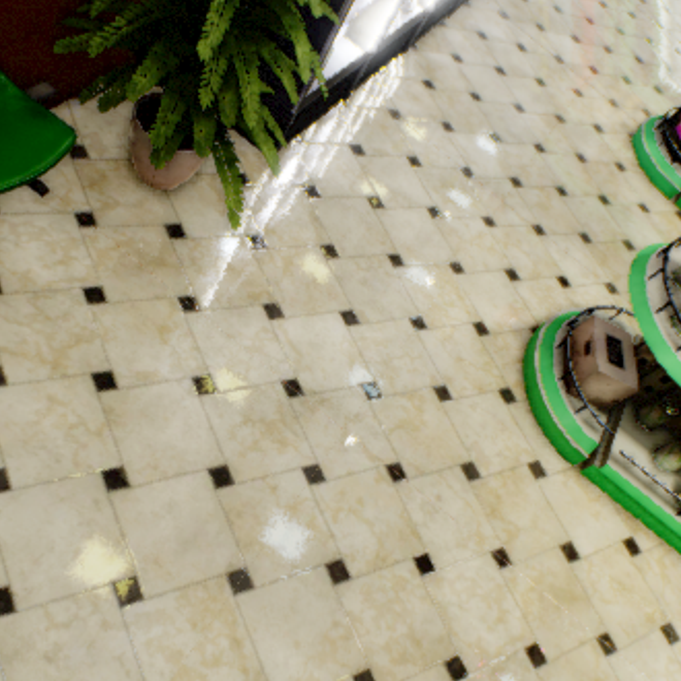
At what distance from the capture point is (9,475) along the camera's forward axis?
2.20 meters

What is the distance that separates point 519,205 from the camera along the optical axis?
5028 mm

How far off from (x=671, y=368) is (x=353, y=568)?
1.73 meters

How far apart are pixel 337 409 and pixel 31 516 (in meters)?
1.50

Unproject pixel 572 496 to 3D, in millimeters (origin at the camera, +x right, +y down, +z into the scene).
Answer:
(1177, 834, 3599)

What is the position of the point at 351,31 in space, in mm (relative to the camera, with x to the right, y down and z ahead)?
(16, -1854, 4509)

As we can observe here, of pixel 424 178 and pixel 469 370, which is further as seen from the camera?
pixel 424 178

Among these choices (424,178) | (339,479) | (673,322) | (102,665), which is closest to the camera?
(102,665)

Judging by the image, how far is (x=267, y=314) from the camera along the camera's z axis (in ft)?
10.8

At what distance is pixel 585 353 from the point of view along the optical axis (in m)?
3.82

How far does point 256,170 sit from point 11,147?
1.65 metres

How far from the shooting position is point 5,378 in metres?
2.41

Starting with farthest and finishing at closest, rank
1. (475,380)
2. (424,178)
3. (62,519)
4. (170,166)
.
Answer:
(424,178)
(475,380)
(170,166)
(62,519)

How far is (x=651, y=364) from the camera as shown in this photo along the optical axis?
3.89m

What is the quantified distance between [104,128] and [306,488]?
2150 millimetres

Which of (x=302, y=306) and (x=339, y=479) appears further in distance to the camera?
(x=302, y=306)

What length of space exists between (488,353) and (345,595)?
181 cm

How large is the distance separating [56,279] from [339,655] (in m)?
1.97

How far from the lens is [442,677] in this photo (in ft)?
8.54

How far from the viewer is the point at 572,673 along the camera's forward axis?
294cm

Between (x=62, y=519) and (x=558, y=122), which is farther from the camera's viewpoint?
(x=558, y=122)

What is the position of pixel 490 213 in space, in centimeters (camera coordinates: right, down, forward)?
(93, -79, 479)

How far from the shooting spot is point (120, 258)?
120 inches
